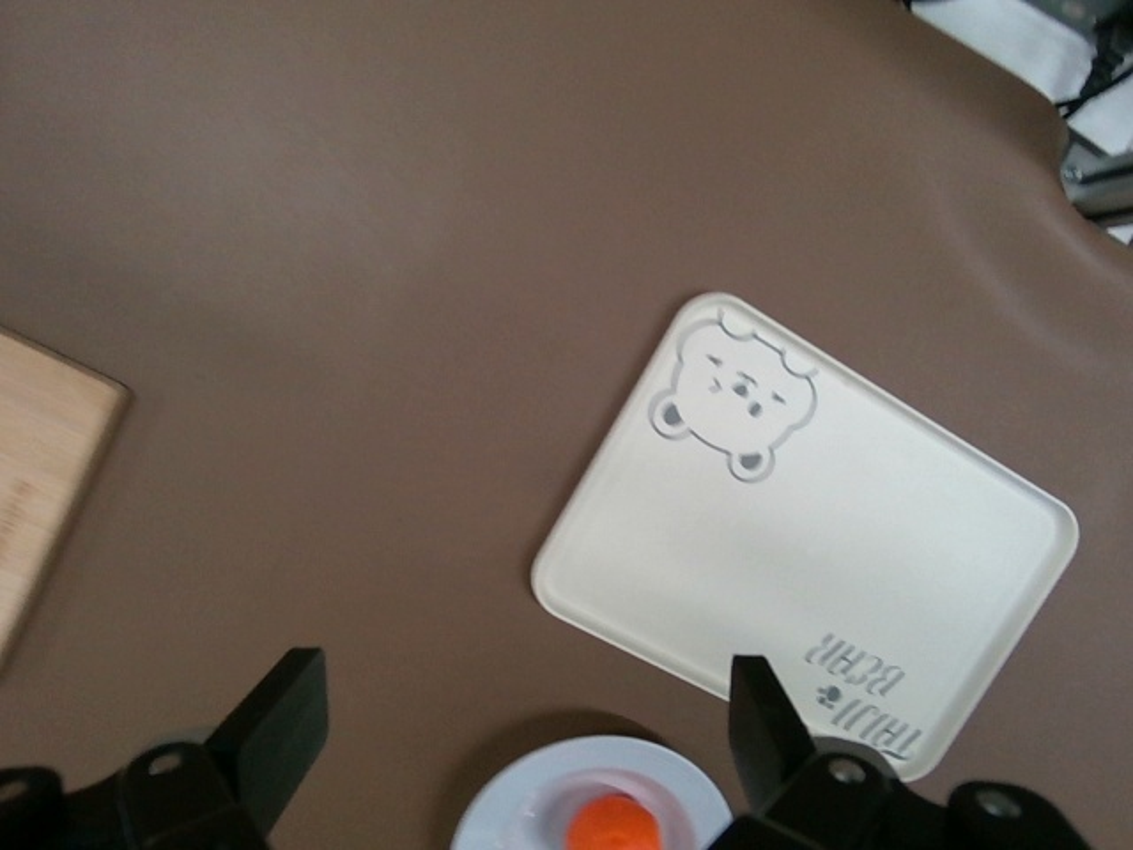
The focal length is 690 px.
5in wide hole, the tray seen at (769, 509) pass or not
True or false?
False
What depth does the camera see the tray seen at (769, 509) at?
About 20.5in
